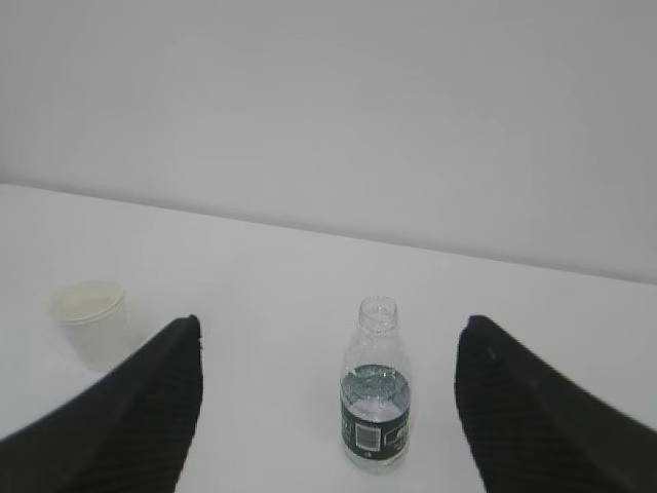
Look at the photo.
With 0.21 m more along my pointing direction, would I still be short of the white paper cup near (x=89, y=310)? yes
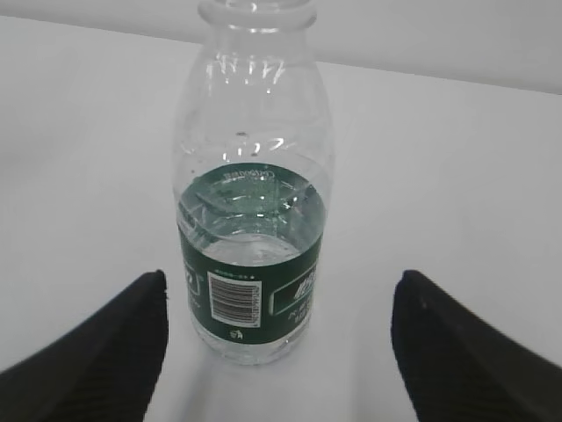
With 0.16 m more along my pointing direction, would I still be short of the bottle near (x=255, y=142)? yes
